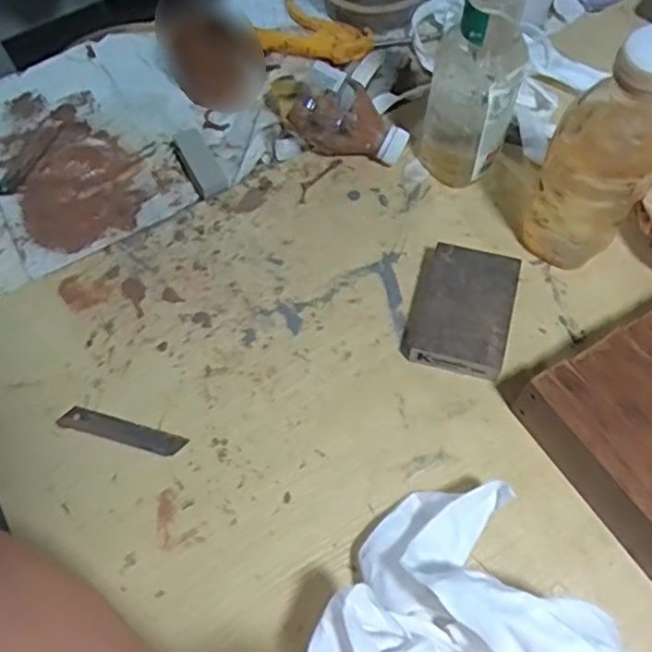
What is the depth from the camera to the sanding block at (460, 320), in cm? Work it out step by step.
Opposite edges: (477, 250), (448, 370)
Physical size across the view ≈ 9.8 cm
Size in the image = √((477 − 448)² + (370 − 250)²) = 123 px
Focal length ≈ 670 px
Distance from the camera = focal length × physical size / size in the image = 670 × 9.8 / 123 = 53.4 cm
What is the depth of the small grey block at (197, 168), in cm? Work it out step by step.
Opposite edges: (181, 130), (217, 194)
Physical size across the view ≈ 6.7 cm
Size in the image = √((217 − 181)² + (194 − 130)²) = 73 px
Distance from the camera = focal length × physical size / size in the image = 670 × 6.7 / 73 = 61.5 cm
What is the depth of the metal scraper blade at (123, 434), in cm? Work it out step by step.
Opposite edges: (61, 416), (181, 449)
Physical size across the view ≈ 9.6 cm
Size in the image = √((181 − 61)² + (449 − 416)²) = 124 px
Distance from the camera = focal length × physical size / size in the image = 670 × 9.6 / 124 = 51.9 cm
